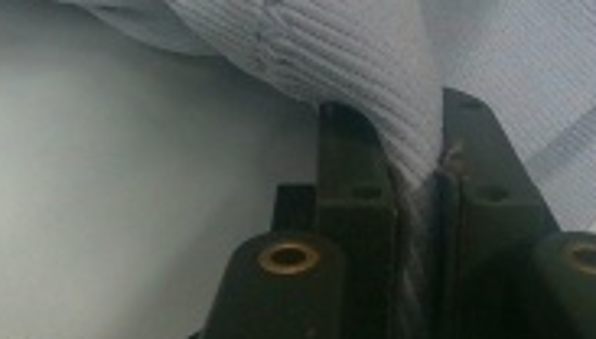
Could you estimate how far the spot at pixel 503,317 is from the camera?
8.0cm
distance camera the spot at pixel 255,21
9.4cm
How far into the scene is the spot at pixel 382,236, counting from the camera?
7.9cm
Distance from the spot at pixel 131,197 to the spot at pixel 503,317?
7.5cm
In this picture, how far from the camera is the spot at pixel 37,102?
13.8cm
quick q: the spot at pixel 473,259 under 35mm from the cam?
nope
